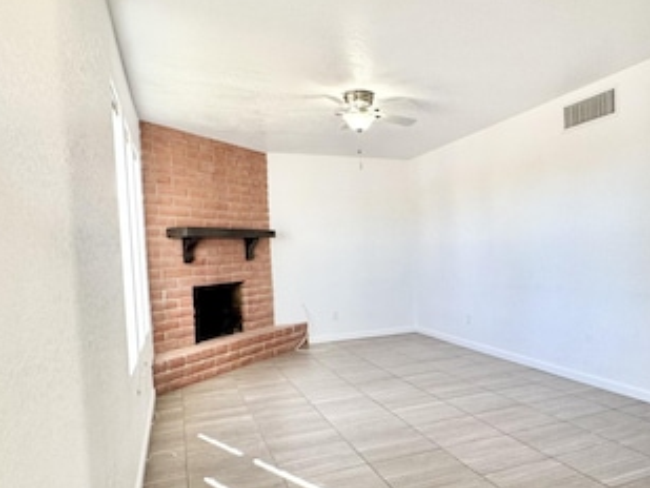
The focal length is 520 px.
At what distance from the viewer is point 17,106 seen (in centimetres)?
120

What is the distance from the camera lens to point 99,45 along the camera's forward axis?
251cm

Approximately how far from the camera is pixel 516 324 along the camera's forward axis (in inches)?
197

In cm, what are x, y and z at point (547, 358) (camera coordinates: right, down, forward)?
(214, 109, 454)

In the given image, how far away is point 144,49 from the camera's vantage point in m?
3.55

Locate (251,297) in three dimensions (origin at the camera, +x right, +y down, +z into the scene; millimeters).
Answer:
(-763, 665, 6520)

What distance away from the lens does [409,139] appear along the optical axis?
5914 mm

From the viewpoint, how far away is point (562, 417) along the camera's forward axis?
3.30m

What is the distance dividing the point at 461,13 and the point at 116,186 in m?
1.95

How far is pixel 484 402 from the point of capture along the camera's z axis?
3.83m

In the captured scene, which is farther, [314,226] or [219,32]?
[314,226]

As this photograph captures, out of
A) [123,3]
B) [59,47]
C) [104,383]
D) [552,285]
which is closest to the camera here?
[59,47]

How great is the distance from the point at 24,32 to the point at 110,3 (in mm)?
1843

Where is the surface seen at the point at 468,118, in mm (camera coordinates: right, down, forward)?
(1460, -1225, 5016)

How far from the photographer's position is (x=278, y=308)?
6.76 meters

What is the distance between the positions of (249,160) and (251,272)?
1.32 metres

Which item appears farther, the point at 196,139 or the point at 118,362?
the point at 196,139

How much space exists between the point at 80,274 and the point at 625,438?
117 inches

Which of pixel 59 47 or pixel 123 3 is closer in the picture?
pixel 59 47

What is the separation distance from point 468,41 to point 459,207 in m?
3.05

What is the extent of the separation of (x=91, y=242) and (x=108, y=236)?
0.36 meters

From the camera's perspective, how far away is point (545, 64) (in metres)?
3.50

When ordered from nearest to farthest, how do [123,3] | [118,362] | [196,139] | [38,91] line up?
[38,91] → [118,362] → [123,3] → [196,139]
